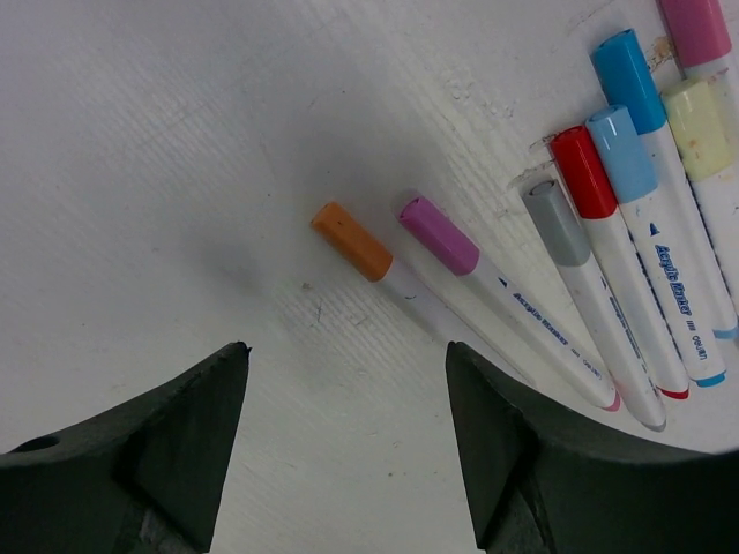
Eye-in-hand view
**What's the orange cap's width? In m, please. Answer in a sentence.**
From the image, the width of the orange cap is estimated at 0.012 metres.

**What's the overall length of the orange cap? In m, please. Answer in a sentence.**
In real life, the orange cap is about 0.032 metres long.

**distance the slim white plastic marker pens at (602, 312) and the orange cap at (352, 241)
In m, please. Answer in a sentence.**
The actual distance between the slim white plastic marker pens and the orange cap is close to 0.098 metres.

